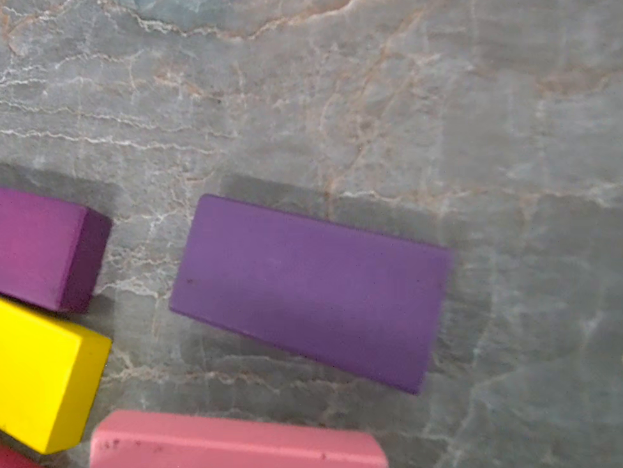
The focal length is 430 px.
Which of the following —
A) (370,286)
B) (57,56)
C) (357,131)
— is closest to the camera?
(370,286)

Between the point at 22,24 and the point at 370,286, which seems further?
the point at 22,24

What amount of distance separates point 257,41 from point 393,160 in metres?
0.054

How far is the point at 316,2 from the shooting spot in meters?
0.132

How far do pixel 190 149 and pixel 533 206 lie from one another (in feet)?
0.297

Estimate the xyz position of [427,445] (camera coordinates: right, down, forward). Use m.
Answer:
(0.025, 0.045, 0.103)

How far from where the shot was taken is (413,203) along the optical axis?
0.115 meters

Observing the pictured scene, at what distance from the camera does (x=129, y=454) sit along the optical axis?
0.080 meters

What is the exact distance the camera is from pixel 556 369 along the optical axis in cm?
10.4

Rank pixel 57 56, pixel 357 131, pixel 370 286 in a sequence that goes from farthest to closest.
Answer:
pixel 57 56
pixel 357 131
pixel 370 286

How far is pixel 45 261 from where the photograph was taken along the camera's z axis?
0.109 metres

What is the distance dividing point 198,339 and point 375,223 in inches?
2.18

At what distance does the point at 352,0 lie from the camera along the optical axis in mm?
130

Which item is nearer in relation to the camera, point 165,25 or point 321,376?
point 321,376

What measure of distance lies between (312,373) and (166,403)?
4.1 centimetres

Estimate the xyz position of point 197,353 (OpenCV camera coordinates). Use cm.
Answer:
(-3.2, 3.1, 11.3)

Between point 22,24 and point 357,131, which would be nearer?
point 357,131

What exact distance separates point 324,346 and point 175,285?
39mm

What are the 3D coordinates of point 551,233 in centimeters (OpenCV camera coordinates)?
(5.3, 0.0, 11.0)

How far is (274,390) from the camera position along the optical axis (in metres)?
0.109

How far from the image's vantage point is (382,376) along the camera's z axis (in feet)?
0.305

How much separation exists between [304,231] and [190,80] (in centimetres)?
6.5

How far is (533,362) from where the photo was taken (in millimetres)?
104
